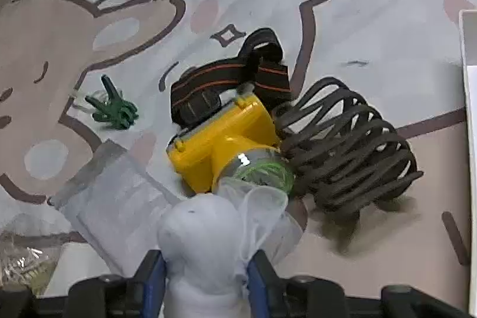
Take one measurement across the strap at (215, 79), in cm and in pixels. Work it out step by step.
Real span ≈ 9.0 cm
Edges: (170, 90), (284, 64)
Apparent span = √((284 − 170)² + (90 − 64)²) = 117 px
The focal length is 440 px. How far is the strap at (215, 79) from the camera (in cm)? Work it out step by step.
Depth = focal length × real span / apparent span = 440 × 9.0 / 117 = 33.8 cm
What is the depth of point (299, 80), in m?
0.338
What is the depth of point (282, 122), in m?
0.272
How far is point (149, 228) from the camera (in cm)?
29.4
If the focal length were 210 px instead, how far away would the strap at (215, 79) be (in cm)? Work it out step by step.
Depth = focal length × real span / apparent span = 210 × 9.0 / 117 = 16.2 cm
